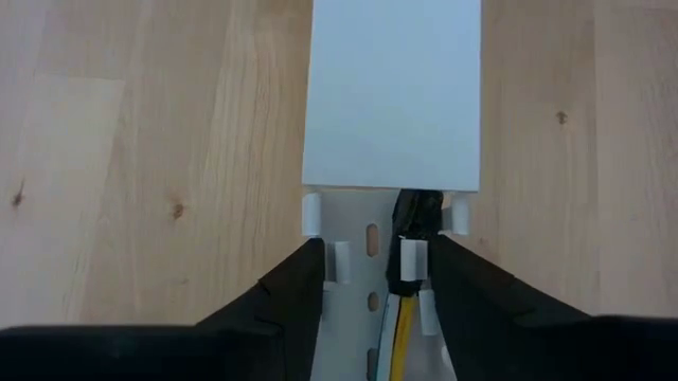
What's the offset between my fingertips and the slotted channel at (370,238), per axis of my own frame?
Left: 0.1cm, then up: 0.2cm, then forward: 0.5cm.
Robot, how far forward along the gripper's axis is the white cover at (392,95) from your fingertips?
0.5cm.
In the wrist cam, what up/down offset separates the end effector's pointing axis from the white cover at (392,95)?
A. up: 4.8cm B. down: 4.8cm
A
